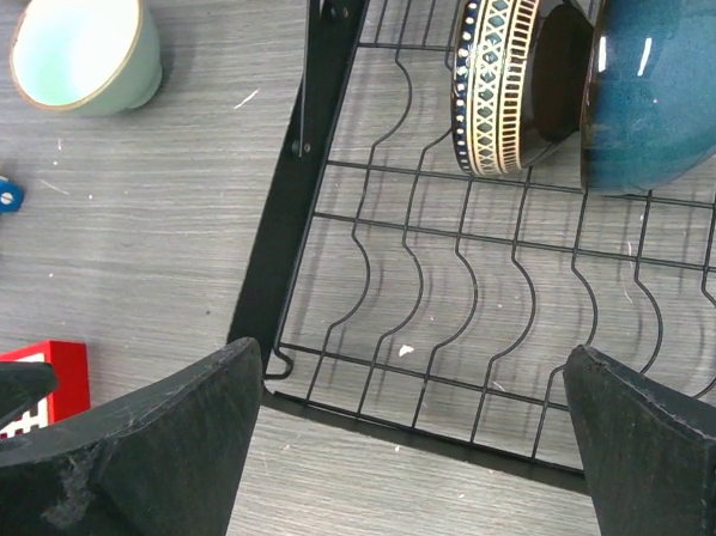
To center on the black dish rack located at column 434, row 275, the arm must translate right.
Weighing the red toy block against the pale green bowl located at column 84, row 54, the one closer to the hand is the red toy block.
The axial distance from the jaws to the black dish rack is 5.8 in.
